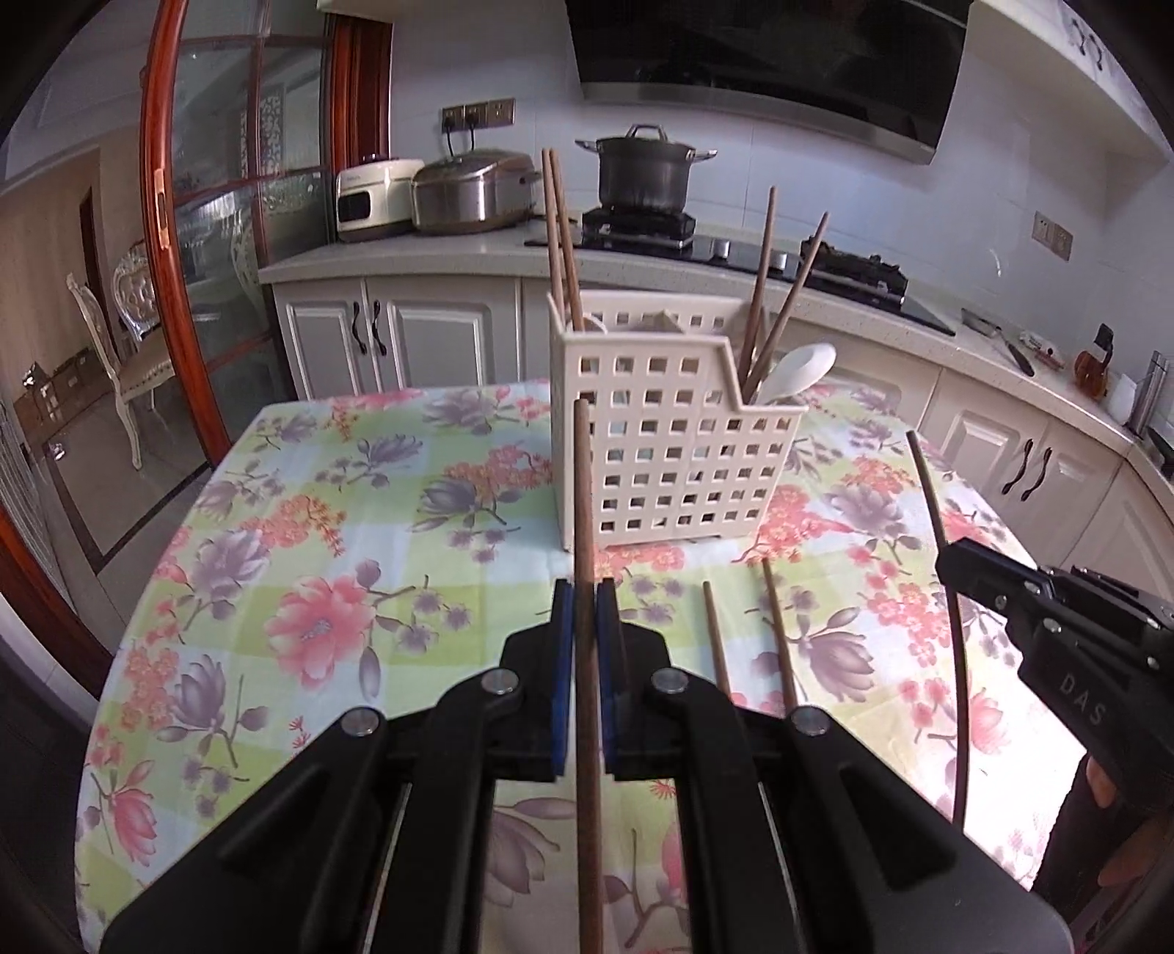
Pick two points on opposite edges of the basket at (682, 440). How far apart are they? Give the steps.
Real span ≈ 16.2 cm
Edges: (673, 295), (684, 539)
Span in pixels = √((684 − 673)² + (539 − 295)²) = 244 px
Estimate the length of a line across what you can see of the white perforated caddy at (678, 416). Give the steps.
Real span ≈ 16.2 cm
Edges: (673, 294), (684, 538)
Span in pixels = √((684 − 673)² + (538 − 294)²) = 244 px
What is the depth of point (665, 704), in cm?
6.8
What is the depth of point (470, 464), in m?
0.367
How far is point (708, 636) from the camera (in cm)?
24.7
